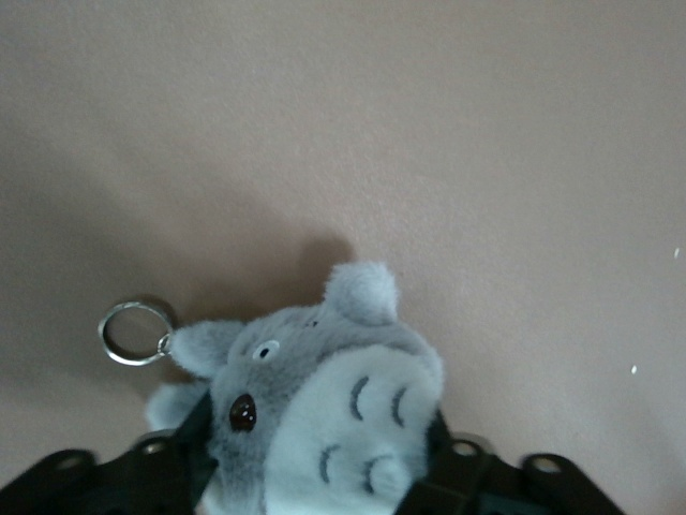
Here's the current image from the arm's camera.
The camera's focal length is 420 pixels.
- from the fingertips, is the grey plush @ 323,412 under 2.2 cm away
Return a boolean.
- False
